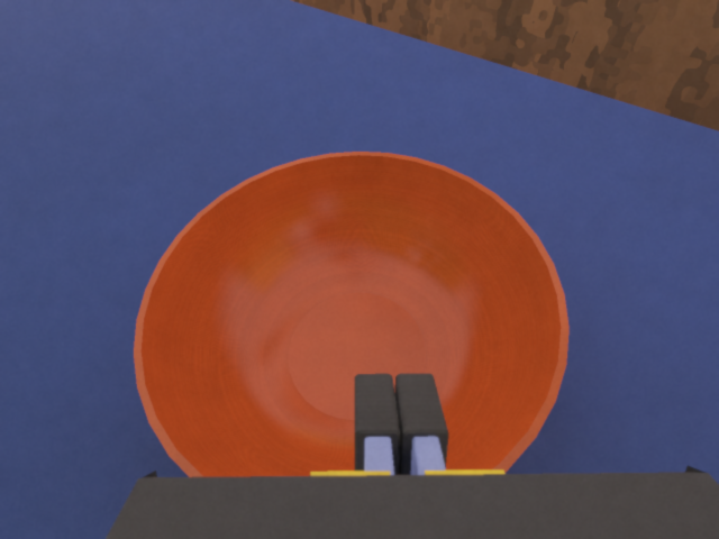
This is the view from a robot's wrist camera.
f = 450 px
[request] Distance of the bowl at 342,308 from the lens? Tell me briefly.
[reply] Looks like 25.1 cm.
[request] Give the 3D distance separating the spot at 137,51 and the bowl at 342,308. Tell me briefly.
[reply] About 36.3 cm.
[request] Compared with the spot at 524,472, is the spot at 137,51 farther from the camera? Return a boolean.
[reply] true
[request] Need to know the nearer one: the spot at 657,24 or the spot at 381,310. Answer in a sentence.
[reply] The spot at 381,310 sits closer.
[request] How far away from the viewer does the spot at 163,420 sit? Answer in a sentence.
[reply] I'd say 16.4 cm.
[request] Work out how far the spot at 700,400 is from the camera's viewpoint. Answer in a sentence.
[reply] The camera is 21.4 cm from the spot at 700,400.
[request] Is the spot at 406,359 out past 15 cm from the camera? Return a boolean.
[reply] true
